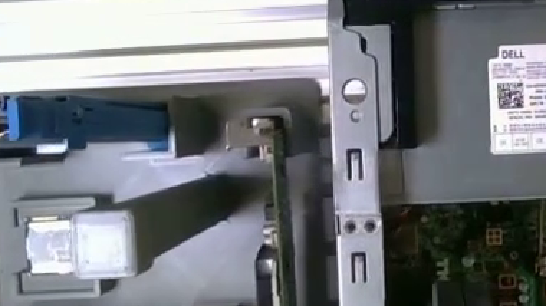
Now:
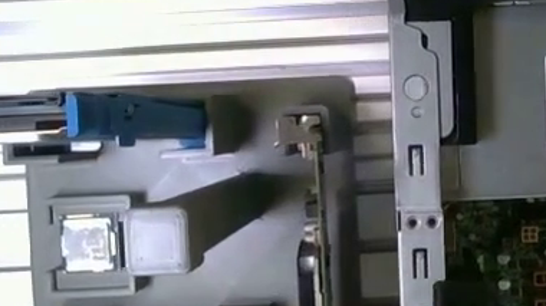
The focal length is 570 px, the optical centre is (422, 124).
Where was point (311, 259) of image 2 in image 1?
[269, 262]
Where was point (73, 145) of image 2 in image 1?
[39, 148]
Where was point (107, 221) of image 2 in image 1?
[69, 224]
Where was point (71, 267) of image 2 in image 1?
[36, 270]
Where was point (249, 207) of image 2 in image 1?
[216, 209]
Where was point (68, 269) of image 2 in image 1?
[33, 271]
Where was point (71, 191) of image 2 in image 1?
[37, 194]
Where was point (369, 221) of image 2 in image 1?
hidden
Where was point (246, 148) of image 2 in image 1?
[212, 150]
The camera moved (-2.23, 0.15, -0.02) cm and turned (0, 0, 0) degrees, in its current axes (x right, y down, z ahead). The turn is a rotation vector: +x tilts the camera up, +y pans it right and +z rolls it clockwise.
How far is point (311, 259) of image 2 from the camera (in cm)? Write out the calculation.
Same point in image 1: (269, 262)
Lens distortion: small
Without the rotation = (269, 262) rotated by (0, 0, 0) degrees = (269, 262)
Shift in x = 269 - 311 = -42 px
Pixels from centre = 269 - 422 = -153 px
Depth = (focal length * move right - pixels from centre * move ahead) / shift = (570 * (-2.23) - (-153) * (-0.02)) / (-42) = (-1271.1 - 3.06) / (-42) = -1274.16 / (-42) = 30.3 cm
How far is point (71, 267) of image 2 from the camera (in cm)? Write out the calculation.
Same point in image 1: (36, 270)
Lens distortion: too large to triangulate
Depth by eye ≈ 35.8 cm
